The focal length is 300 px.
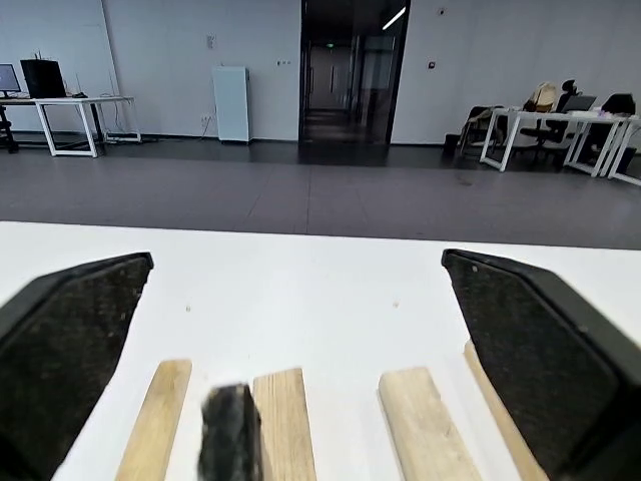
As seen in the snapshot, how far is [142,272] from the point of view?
94mm

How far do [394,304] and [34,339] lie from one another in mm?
322

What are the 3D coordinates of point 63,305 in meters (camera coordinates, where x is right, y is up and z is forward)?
(-0.053, -0.011, 0.064)

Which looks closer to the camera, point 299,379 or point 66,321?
point 66,321

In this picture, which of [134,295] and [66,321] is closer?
[66,321]

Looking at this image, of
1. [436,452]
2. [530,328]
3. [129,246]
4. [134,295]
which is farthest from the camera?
[129,246]

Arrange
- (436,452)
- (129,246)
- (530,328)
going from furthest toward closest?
(129,246) > (436,452) > (530,328)

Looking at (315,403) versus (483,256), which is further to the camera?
(315,403)

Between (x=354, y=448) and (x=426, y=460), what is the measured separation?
46 mm

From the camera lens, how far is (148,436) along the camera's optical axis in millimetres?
188

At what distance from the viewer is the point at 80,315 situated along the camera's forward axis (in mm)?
68

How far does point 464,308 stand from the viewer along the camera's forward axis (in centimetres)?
8.8

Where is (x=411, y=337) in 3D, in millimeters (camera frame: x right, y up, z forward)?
(92, -84, 297)

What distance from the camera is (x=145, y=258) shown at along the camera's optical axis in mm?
96

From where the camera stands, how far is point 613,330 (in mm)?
52

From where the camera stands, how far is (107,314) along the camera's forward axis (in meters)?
0.078

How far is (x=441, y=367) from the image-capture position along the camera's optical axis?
264 mm

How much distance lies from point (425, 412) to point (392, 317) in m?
0.122

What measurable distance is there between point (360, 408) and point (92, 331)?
0.662 ft

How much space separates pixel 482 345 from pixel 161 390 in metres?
0.220

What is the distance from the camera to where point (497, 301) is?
7.3 cm

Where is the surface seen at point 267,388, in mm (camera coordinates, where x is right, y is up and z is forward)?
(-37, -102, 228)

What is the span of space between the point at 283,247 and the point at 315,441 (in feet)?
0.936
